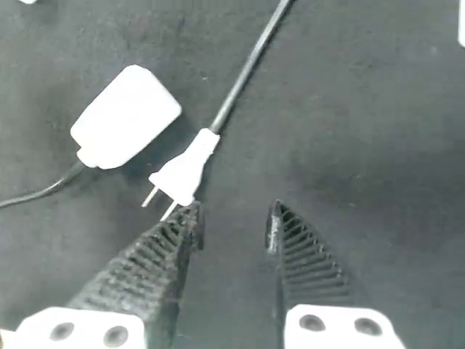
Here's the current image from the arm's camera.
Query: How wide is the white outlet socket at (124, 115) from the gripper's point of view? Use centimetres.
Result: 3.3
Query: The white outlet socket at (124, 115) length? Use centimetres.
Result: 5.6
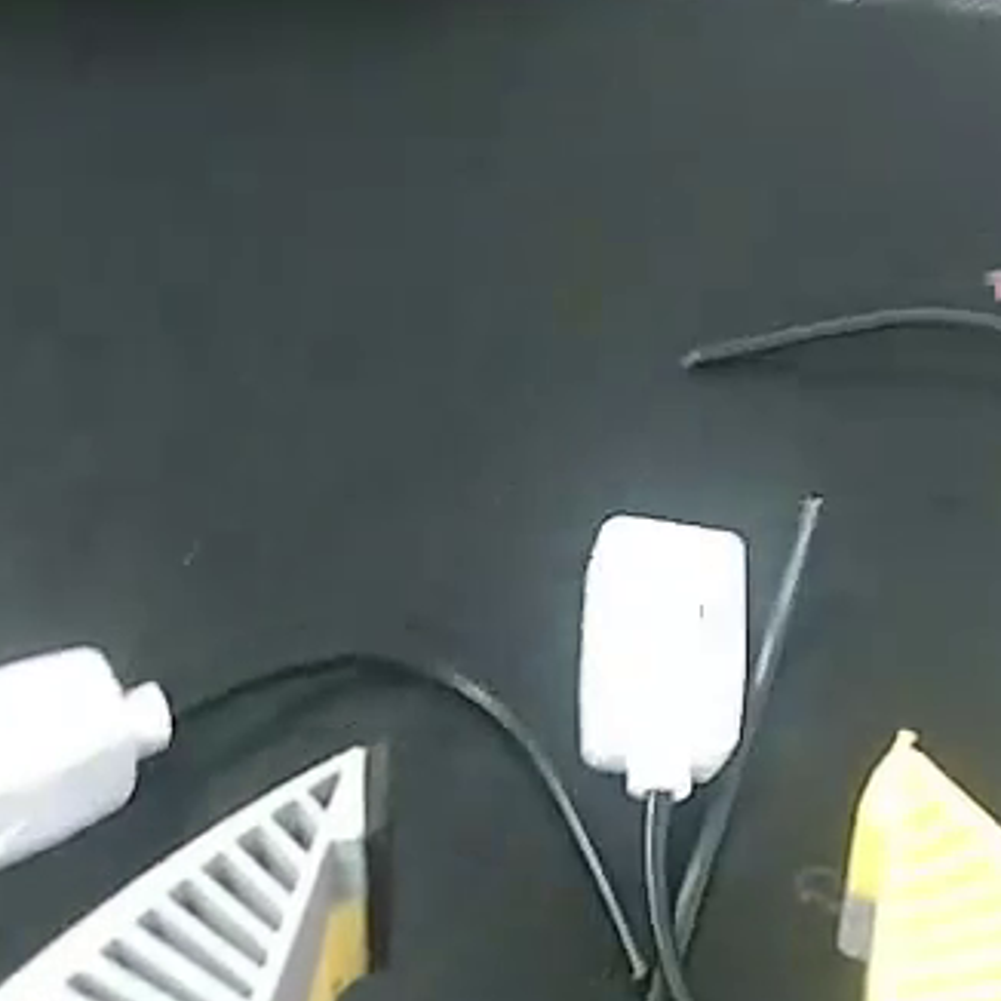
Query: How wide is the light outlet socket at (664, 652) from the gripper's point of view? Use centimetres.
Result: 3.3
